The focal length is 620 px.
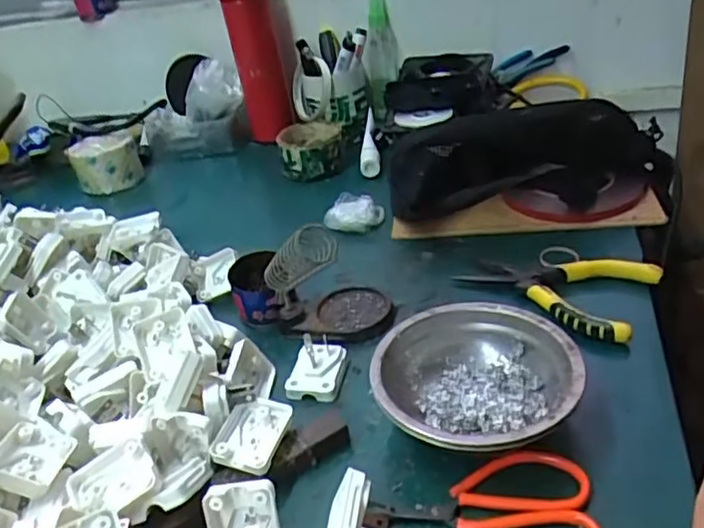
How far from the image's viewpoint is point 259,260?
1.751 feet

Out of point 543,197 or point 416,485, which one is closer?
point 416,485

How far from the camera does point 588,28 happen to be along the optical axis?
606 millimetres

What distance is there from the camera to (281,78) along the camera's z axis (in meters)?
0.852

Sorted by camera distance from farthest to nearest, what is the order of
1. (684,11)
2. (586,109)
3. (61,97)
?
(61,97) > (684,11) > (586,109)

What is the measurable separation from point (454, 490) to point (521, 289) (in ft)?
0.623

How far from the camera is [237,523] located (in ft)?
1.126

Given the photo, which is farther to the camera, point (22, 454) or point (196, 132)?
point (196, 132)

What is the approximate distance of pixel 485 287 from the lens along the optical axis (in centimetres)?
50.9

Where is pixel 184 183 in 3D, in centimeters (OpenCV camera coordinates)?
(-23.4, -11.2, 86.2)

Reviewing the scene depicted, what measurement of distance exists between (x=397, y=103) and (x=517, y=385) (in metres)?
0.363

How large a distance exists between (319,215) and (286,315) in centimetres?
38.8

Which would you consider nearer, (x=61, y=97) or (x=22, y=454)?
(x=22, y=454)

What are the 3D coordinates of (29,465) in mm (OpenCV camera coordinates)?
(-193, 120, 368)

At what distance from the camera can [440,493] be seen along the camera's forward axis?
363 millimetres

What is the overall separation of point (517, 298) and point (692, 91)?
375 millimetres

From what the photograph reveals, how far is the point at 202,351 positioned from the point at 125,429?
73 millimetres

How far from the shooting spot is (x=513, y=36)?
2.282ft

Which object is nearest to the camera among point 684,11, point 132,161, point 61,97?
point 684,11

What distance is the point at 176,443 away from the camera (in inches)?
15.89

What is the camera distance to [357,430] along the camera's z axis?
41.9cm

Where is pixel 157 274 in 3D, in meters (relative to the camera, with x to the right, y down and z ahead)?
(-0.179, 0.009, 0.569)

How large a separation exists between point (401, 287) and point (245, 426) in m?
0.194
